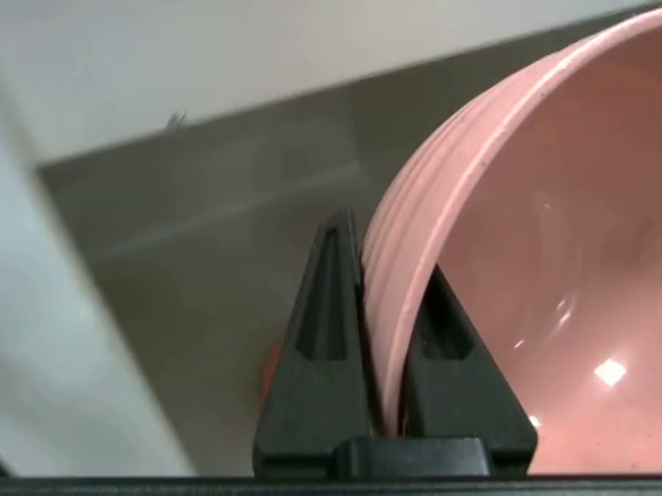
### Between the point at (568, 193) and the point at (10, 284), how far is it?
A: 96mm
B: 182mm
B

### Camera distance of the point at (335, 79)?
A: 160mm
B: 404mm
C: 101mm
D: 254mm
A

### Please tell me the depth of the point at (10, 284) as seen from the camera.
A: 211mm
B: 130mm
B

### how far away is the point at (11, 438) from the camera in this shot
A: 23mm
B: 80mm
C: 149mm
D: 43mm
C

